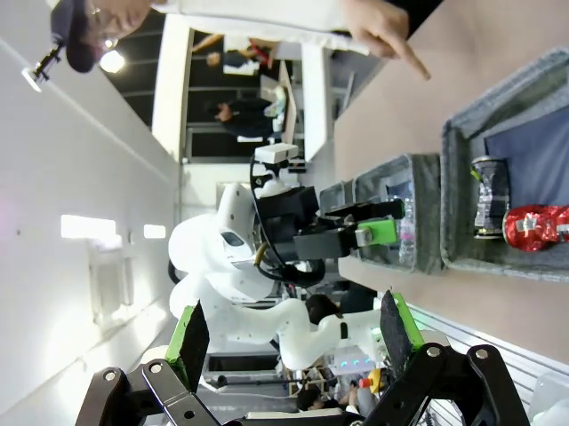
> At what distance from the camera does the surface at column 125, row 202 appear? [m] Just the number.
3.50
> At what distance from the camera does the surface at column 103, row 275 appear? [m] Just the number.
2.77
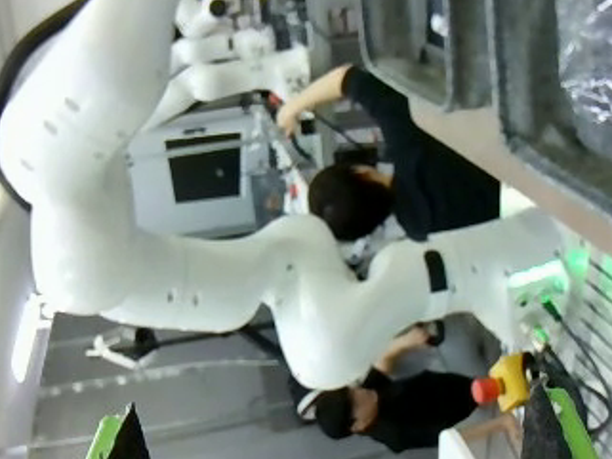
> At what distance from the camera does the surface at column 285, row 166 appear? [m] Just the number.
2.73
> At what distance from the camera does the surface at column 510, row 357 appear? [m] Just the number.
1.06
